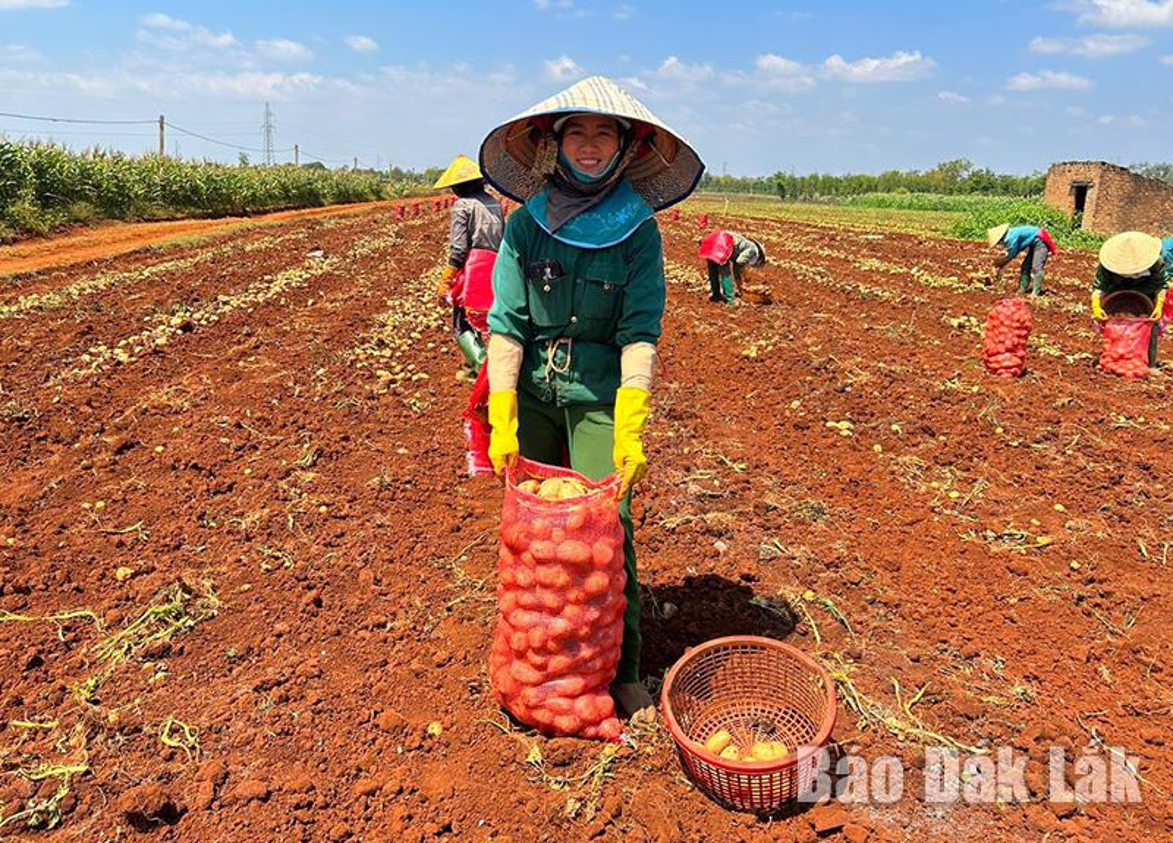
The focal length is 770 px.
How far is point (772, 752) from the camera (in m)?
2.424
